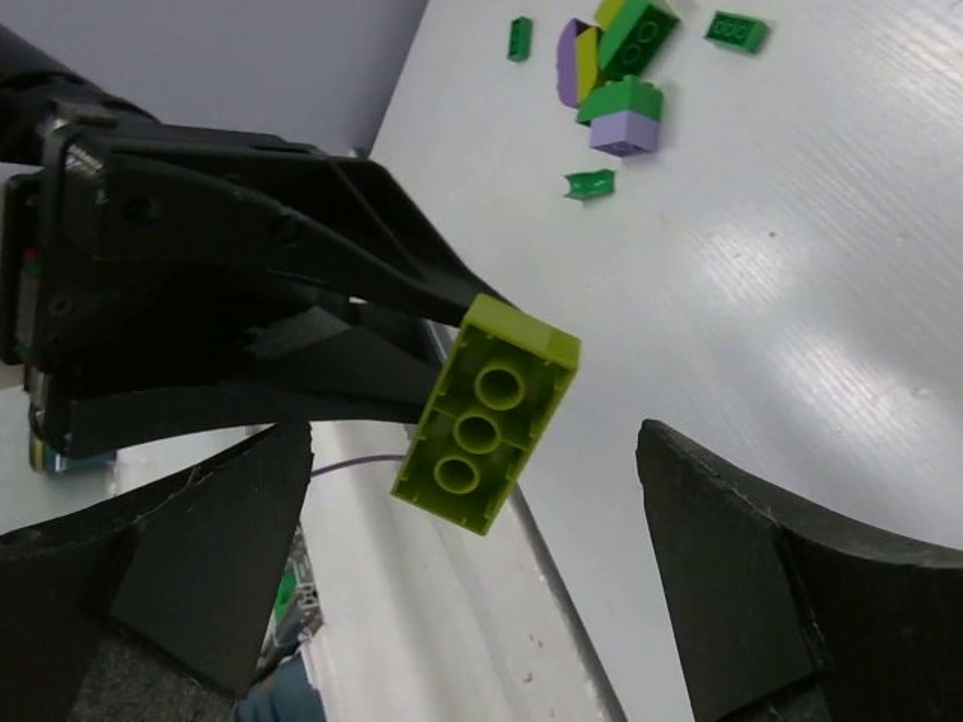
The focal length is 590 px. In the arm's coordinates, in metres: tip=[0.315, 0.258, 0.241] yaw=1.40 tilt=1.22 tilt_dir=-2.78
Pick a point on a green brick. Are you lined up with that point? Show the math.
Green brick: at (509, 369)
Going straight down, the gripper lands at: (529, 428)
Gap right in the image ≈ 0.006 m, ignoring height (the point only appears left of the landing spot because of the viewpoint)
Gap up in the image ≈ 0.015 m
Image right, in the arm's axes = (cos(yaw), sin(yaw)) = (cos(1.40), sin(1.40)) = (0.170, 0.985)
Image up, in the arm's axes = (-sin(yaw), cos(yaw)) = (-0.985, 0.170)
Move = gap right · image right + gap up · image up = 0.006 · (0.170, 0.985) + 0.015 · (-0.985, 0.170) = (-0.014, 0.008) m
New position = tip + move = (0.315, 0.258) + (-0.014, 0.008) = (0.301, 0.266) m
Length of the move = √((-0.014)² + 0.008²) = 0.016 m
Lined up (within 0.02 m)? 0.016 < 0.02, so yes
